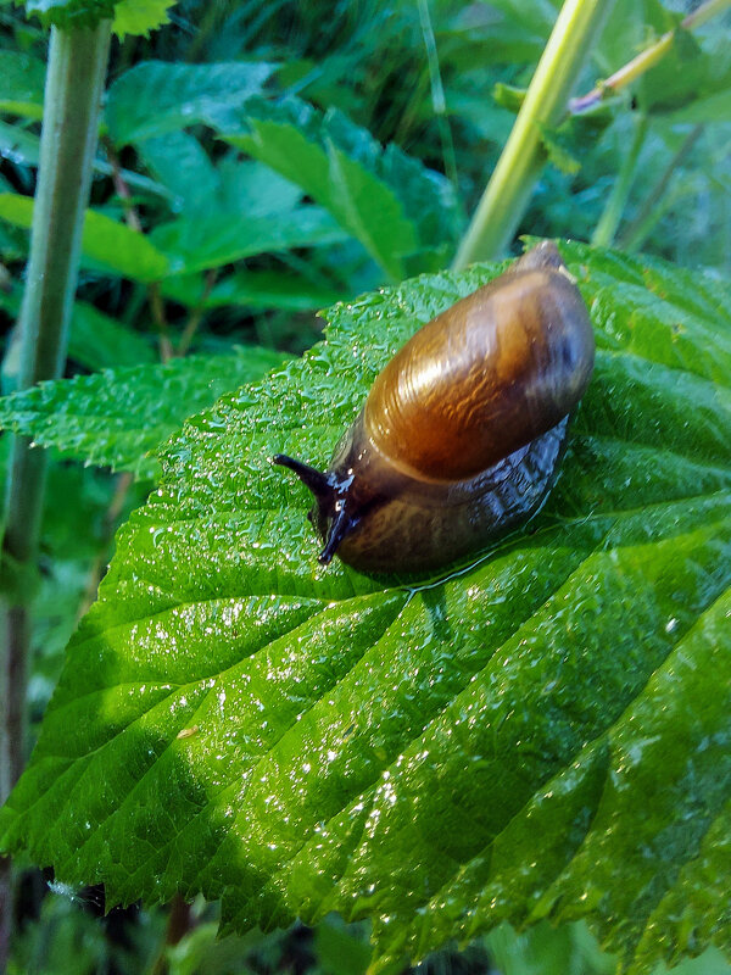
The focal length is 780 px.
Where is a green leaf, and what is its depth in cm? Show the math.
Position in the image: (349, 177)
Opposite edges: (236, 111), (448, 240)
Span in the image = √((448 − 236)² + (240 − 111)²) = 248 px
Real span ≈ 3.0 cm
Depth = focal length × real span / span in the image = 780 × 3.0 / 248 = 9.4 cm
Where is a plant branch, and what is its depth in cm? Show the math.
Position in the image: (620, 189)
Opposite edges: (600, 246), (646, 116)
Span in the image = √((646 − 600)² + (246 − 116)²) = 138 px
Real span ≈ 1.7 cm
Depth = focal length × real span / span in the image = 780 × 1.7 / 138 = 9.6 cm
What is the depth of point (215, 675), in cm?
6.2
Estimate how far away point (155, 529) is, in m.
0.063
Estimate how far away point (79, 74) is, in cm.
6.7
